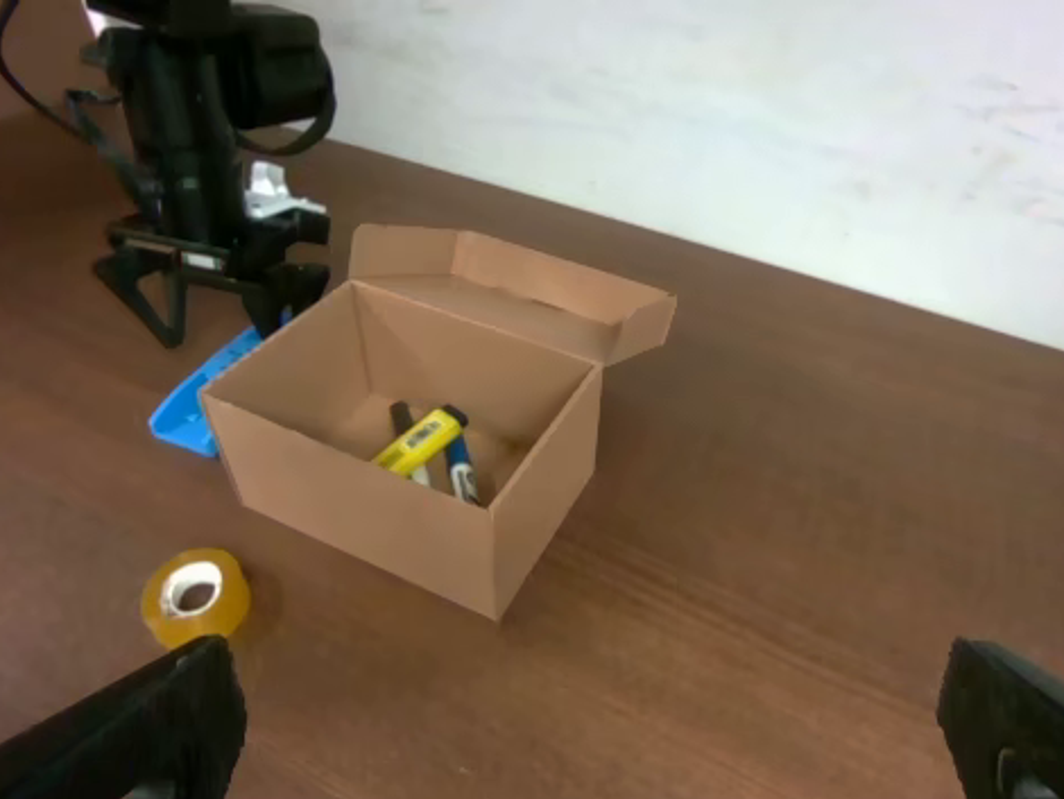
In reality, the box is 214 millimetres wide.
Measured from the camera, the closer of the box and the lid is the box.
